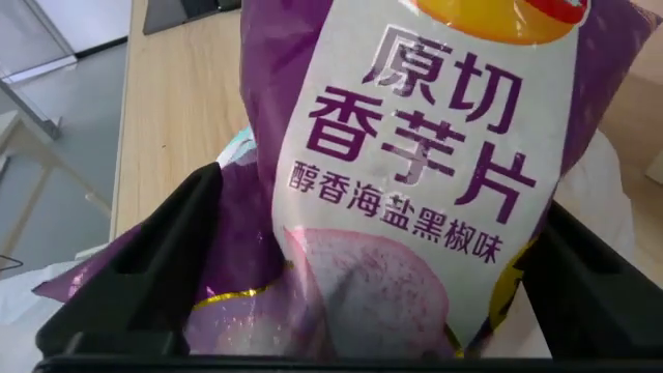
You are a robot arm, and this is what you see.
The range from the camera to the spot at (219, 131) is 16 in.
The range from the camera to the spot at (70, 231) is 64 in.
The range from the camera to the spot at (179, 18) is 26 in.
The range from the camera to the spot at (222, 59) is 21 in.
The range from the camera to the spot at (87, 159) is 76 in.
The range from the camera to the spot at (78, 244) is 62 in.
